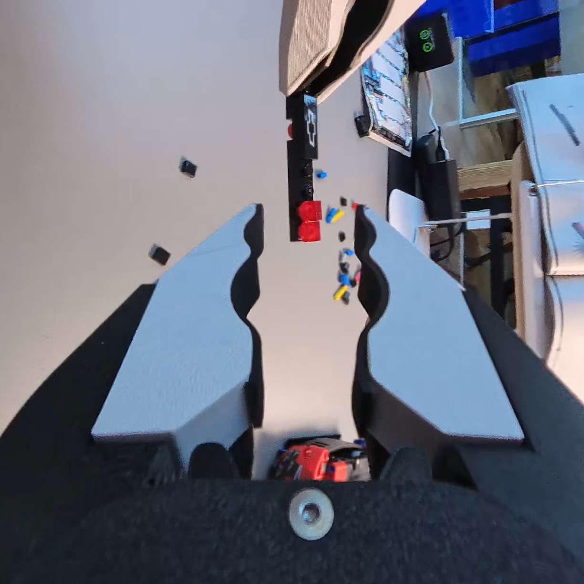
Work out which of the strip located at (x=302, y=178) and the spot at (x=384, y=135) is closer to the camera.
The strip located at (x=302, y=178).
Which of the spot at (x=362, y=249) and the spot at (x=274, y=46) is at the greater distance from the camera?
The spot at (x=274, y=46).
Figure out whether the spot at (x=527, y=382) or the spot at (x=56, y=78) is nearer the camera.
The spot at (x=527, y=382).
